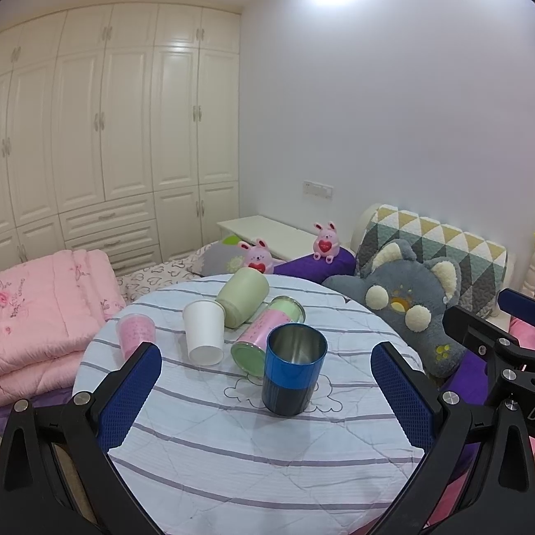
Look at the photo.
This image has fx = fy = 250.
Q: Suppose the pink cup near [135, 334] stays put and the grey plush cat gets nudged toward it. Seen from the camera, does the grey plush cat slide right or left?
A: Left
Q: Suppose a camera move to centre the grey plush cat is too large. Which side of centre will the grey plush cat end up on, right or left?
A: Left
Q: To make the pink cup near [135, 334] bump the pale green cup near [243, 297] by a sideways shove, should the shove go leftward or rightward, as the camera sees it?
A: Rightward
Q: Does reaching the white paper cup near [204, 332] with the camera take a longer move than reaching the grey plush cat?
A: No
